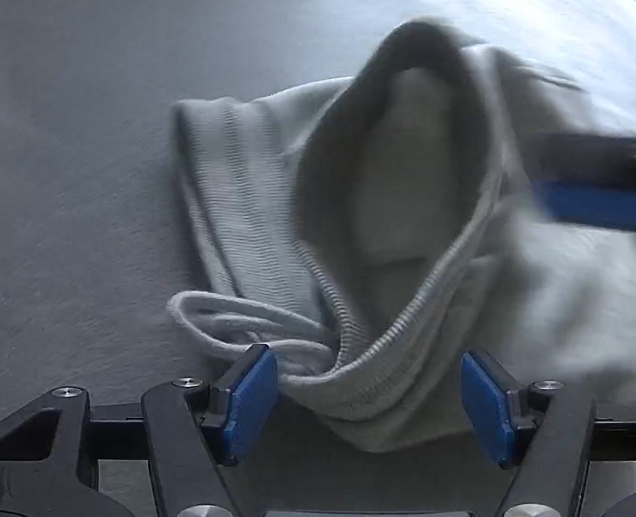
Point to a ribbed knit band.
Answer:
[374,379]

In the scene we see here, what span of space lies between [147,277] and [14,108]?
107 millimetres

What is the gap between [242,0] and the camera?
33.0 centimetres

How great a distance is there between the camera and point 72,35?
10.15 inches

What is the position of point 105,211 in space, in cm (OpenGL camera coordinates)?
(-8.7, 1.9, -21.5)

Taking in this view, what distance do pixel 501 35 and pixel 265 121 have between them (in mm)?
324

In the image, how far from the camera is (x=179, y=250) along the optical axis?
21.7cm

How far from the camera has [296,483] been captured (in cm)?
18.5

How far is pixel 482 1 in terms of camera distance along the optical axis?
482 millimetres

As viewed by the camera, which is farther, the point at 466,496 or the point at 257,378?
the point at 466,496

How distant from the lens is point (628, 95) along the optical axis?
0.505 meters

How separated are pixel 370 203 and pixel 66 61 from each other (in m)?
0.175

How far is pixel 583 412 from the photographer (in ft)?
0.284

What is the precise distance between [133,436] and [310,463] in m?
0.108

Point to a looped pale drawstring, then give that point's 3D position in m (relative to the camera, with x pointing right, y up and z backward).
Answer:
(234, 319), at (-0.028, -0.020, -0.182)

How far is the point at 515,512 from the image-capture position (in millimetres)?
63

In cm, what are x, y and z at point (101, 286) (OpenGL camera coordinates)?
(-8.1, -1.1, -19.8)

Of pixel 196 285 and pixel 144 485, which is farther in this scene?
pixel 196 285

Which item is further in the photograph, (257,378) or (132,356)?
(132,356)
